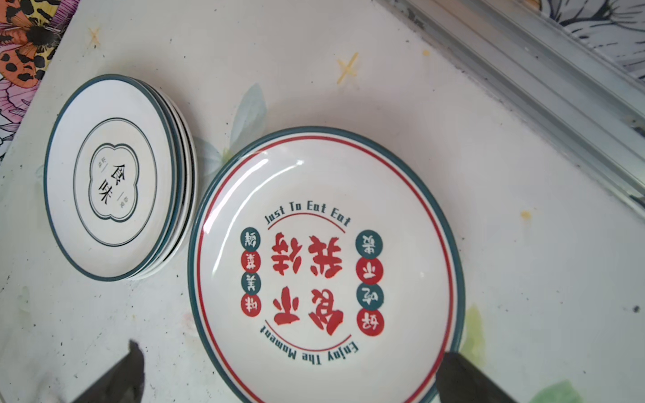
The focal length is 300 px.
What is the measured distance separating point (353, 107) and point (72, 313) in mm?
389

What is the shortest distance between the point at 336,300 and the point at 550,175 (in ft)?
0.495

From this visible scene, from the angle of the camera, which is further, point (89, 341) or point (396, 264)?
point (89, 341)

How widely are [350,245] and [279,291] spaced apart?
0.068 metres

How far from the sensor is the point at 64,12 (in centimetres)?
35.0

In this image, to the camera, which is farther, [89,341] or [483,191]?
[89,341]

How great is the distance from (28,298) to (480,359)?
1.689 ft

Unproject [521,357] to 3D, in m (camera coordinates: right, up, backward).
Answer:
(0.119, -0.088, -0.198)

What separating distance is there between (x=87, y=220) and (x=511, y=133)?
1.225 feet

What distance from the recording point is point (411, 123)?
0.216m

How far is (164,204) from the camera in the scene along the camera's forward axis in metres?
0.252

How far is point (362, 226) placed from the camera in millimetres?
214

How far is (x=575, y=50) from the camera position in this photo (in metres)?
0.225

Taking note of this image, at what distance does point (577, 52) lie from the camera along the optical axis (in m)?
0.224

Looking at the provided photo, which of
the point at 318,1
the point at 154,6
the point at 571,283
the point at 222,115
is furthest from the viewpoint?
the point at 154,6

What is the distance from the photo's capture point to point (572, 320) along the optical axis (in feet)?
0.625

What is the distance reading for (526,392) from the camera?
0.647 ft

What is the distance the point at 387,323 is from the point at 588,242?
0.122 metres

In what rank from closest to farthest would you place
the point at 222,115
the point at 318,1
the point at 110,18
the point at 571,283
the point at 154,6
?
the point at 571,283
the point at 318,1
the point at 222,115
the point at 154,6
the point at 110,18

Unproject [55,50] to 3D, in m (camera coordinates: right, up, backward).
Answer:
(-0.362, 0.192, -0.370)

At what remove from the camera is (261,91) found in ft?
0.829

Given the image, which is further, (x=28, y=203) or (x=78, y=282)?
(x=28, y=203)

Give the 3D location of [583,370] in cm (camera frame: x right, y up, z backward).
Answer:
(14.7, -8.9, -18.9)
